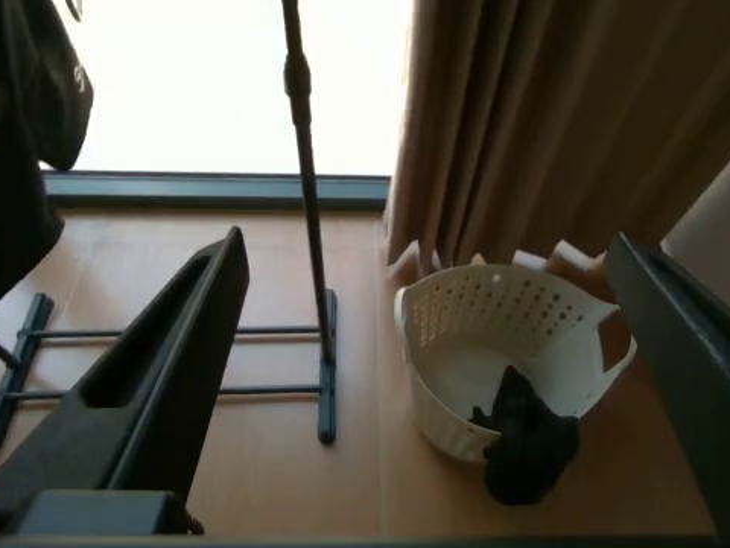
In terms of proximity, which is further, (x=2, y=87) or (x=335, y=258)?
(x=335, y=258)

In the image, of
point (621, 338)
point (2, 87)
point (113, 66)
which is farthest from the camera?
point (113, 66)

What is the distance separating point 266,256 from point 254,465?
57.8cm

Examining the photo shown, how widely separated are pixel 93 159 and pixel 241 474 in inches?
44.05

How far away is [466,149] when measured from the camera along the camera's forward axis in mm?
1098

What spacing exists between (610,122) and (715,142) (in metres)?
0.292

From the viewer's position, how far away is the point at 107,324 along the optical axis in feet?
4.334

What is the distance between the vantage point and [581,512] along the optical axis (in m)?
1.065

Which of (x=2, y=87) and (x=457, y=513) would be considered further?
(x=457, y=513)

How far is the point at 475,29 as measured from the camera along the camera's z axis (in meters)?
0.851

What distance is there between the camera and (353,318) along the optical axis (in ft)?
4.375

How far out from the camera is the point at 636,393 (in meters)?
1.230

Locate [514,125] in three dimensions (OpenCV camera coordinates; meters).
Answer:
(0.322, -0.317, 1.032)

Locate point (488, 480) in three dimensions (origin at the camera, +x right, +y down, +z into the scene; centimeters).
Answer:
(25.1, 41.5, 97.2)

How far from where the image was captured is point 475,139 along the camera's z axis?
1064 millimetres

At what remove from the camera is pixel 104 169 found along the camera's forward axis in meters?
1.592

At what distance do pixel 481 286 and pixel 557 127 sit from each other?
38.4 cm

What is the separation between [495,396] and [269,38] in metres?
1.049

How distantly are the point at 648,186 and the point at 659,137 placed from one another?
163 mm

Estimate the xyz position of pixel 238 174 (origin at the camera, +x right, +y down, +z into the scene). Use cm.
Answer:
(-39.7, -31.6, 157.7)

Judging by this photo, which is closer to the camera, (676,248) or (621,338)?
(621,338)

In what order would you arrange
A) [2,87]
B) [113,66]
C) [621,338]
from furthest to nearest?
[113,66] → [621,338] → [2,87]

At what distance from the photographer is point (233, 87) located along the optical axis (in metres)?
1.379
